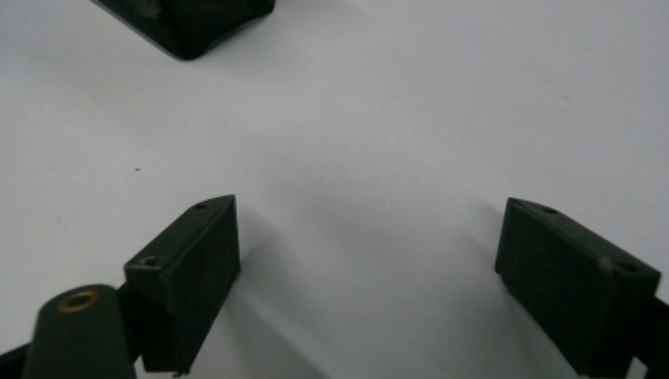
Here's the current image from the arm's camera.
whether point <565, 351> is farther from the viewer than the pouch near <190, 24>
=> No
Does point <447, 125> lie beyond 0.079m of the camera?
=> Yes
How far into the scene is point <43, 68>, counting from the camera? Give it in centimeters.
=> The estimated depth of point <43, 68> from the camera is 14.4cm.
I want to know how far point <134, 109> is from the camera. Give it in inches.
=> Looking through the camera, point <134, 109> is about 5.2in away.
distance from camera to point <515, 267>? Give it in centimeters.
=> The depth of point <515, 267> is 8.1cm.
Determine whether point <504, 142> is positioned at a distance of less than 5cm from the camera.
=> No
